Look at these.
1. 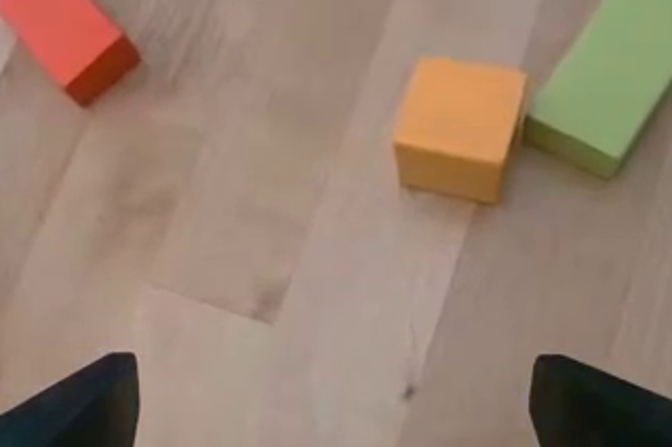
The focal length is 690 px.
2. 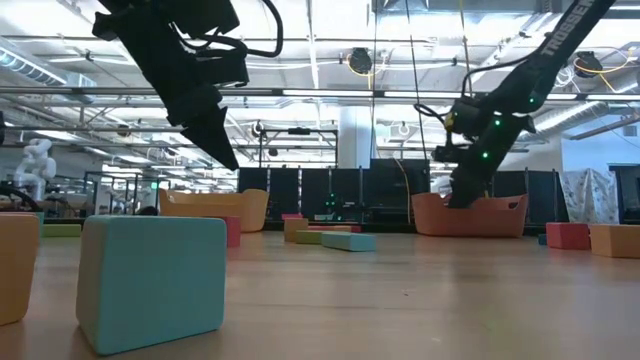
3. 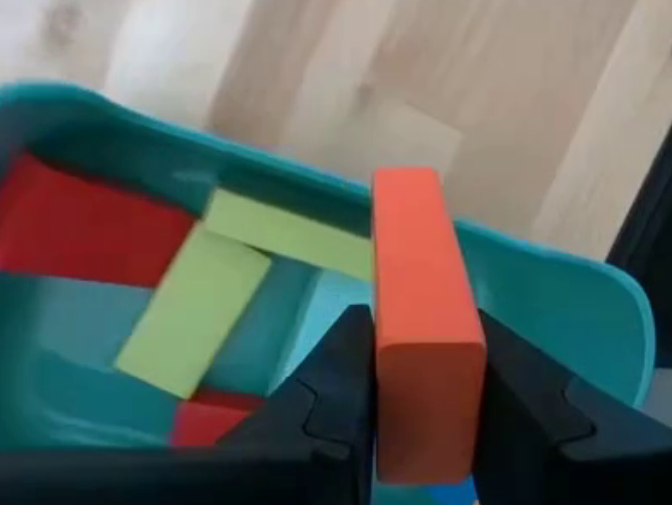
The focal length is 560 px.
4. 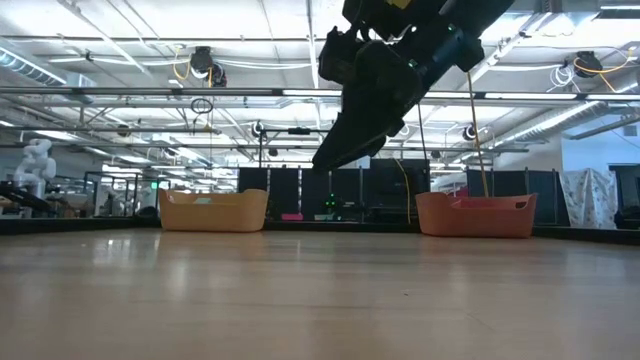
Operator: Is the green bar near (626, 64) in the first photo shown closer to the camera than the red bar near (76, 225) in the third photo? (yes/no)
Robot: No.
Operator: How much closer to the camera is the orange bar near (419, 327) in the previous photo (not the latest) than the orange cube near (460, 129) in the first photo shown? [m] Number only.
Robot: 0.11
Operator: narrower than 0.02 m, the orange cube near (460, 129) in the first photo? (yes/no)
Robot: No.
